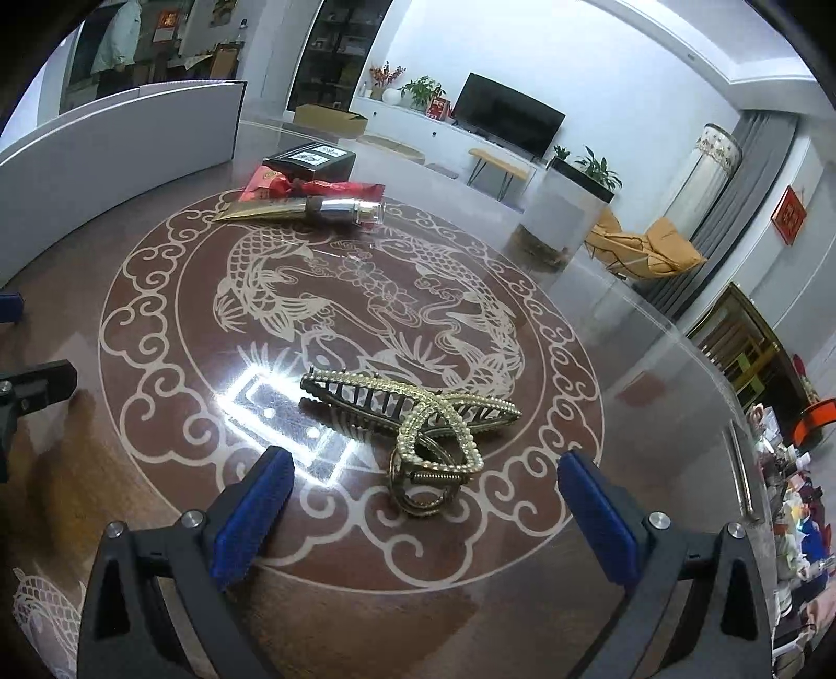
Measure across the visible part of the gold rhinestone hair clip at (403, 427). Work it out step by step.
True span ≈ 3.7 cm
Edge pixels: (391, 487), (412, 384)
Span in pixels = √((412 - 391)² + (487 - 384)²) = 105 px
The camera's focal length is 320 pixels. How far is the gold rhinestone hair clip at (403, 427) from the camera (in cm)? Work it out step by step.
Distance from the camera = focal length × true span / span in pixels = 320 × 3.7 / 105 = 11.3 cm
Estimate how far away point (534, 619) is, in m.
0.09
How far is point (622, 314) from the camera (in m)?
0.32
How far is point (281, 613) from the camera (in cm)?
6.7
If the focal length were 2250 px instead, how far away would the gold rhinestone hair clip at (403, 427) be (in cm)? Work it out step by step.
Distance from the camera = focal length × true span / span in pixels = 2250 × 3.7 / 105 = 79.3 cm
